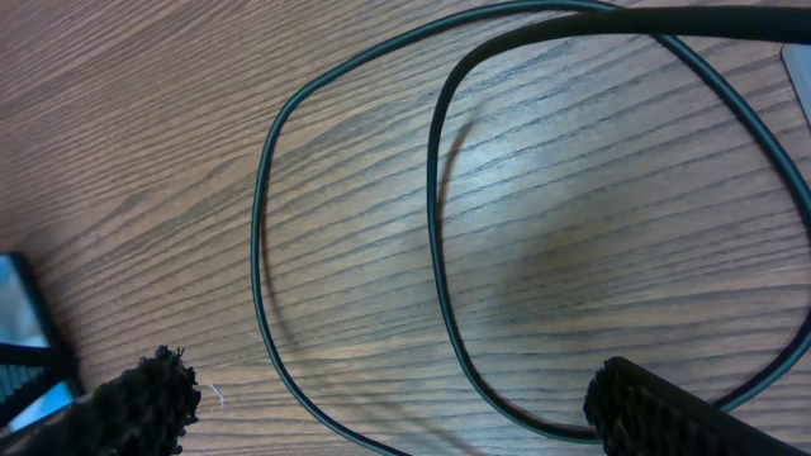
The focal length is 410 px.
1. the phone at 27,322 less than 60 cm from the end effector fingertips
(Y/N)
Y
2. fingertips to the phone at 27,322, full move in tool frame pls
left: 26.8 cm; down: 11.2 cm; forward: 16.2 cm
